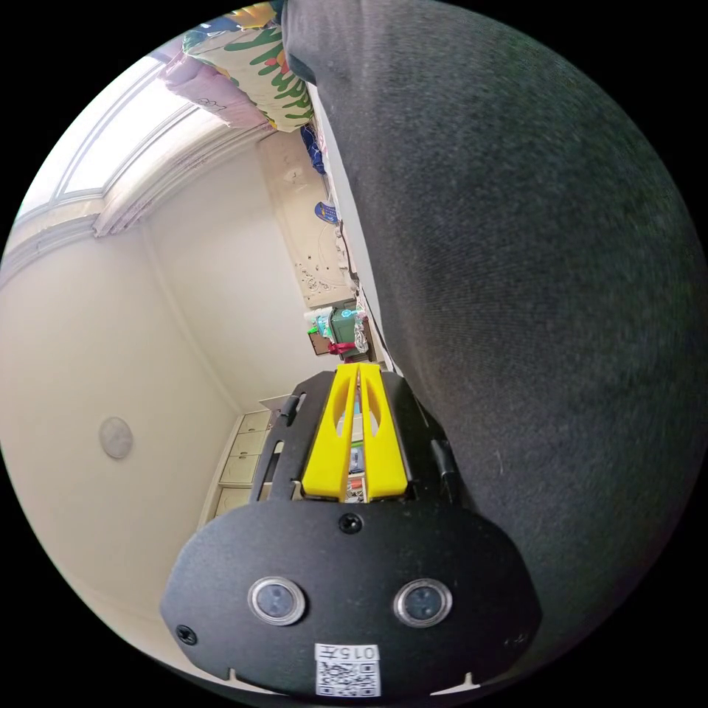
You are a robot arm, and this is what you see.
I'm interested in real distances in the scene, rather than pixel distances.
The straight-line distance between the spot at (257, 190) and the spot at (279, 249) is 0.83 m.
Relative to the camera, the spot at (340, 319) sits at a depth of 2.38 m.
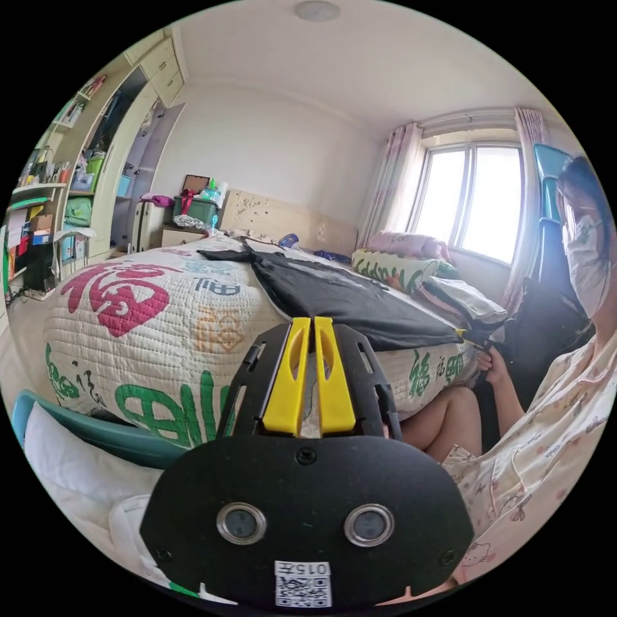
The straight-line distance between the spot at (293, 276) and the spot at (275, 236) is 2.46 m.
Relative to the camera, the spot at (170, 281) sits at a depth of 0.27 m.
